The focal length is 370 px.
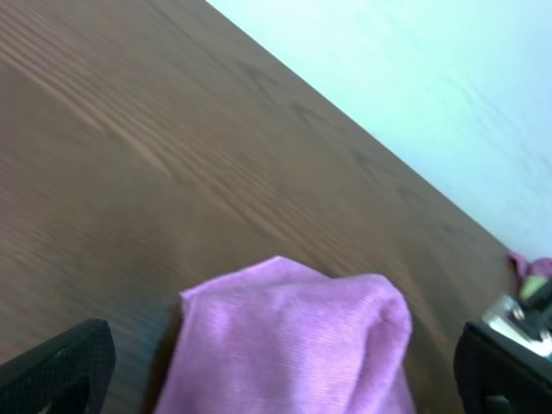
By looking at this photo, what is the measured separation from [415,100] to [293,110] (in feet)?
0.762

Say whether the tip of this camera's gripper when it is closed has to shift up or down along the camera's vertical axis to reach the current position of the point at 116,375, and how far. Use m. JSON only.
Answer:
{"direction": "down", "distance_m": 0.056}

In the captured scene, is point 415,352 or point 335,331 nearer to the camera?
point 335,331

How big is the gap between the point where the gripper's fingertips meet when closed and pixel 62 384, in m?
0.048

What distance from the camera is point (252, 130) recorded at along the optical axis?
1.359ft

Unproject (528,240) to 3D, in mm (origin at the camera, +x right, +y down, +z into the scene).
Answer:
(506, 68, 735)

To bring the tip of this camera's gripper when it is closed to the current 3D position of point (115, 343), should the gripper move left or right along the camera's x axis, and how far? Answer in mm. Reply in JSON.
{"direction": "left", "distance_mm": 89}

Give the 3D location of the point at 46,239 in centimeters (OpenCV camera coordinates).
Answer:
(-13.3, 1.9, 21.6)

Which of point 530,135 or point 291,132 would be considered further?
point 530,135

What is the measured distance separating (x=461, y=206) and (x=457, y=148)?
0.416 feet

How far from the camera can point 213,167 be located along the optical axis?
341mm

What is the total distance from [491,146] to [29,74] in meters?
0.656

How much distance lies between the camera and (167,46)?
0.410 m

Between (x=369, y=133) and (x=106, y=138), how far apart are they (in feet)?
1.489

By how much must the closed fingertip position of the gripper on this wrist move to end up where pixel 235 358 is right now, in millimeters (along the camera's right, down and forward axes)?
(-23, 52, 117)

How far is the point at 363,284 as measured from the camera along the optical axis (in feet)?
0.787

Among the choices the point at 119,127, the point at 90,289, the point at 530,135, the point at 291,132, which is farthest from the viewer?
the point at 530,135

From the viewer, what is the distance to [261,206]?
1.148ft

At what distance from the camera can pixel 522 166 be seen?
0.643m

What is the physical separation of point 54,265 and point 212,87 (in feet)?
0.885

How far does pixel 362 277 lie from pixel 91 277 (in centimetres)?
16.8

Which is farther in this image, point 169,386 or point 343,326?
point 343,326

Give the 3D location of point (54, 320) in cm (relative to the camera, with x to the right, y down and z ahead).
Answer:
(-11.6, 5.9, 19.5)

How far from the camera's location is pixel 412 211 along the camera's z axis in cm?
55.2

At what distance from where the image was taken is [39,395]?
69 mm

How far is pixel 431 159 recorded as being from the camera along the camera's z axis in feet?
2.172

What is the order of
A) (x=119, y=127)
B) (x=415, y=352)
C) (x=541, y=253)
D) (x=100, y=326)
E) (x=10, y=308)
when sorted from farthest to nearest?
(x=541, y=253), (x=415, y=352), (x=119, y=127), (x=10, y=308), (x=100, y=326)
